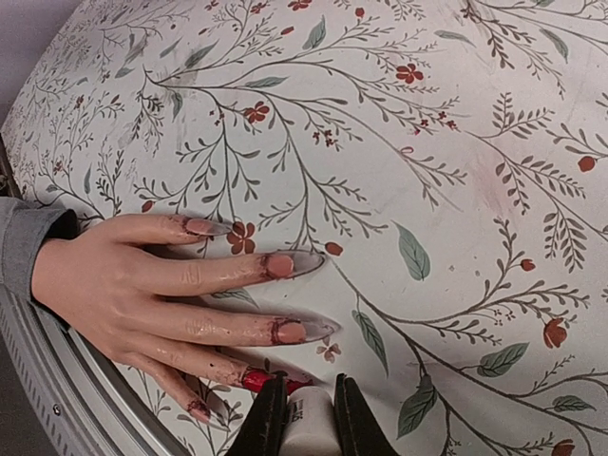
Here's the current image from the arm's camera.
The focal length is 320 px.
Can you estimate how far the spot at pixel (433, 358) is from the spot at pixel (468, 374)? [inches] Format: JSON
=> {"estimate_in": 0.7}
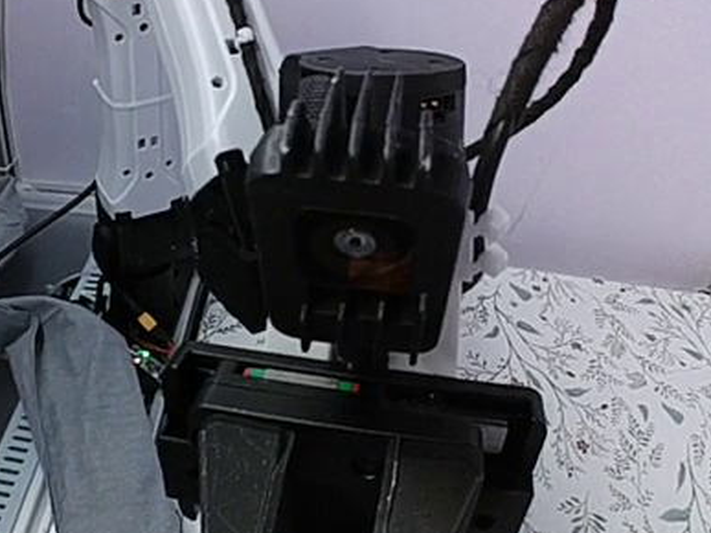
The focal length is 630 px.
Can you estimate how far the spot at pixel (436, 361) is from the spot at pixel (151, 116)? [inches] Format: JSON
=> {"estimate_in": 12.1}
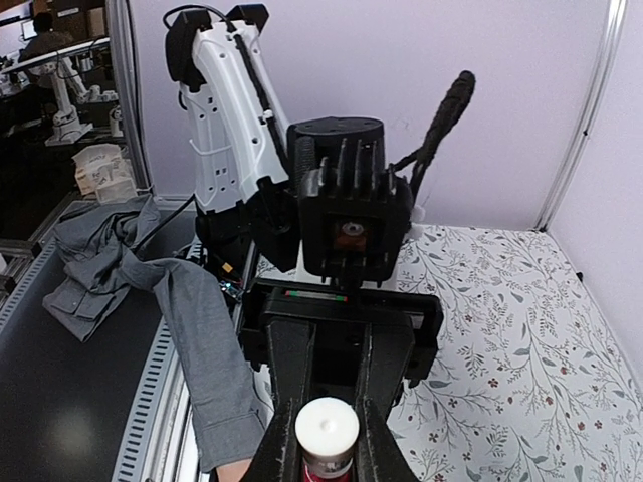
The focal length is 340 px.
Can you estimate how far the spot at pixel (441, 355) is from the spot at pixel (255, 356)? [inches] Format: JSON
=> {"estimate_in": 15.5}
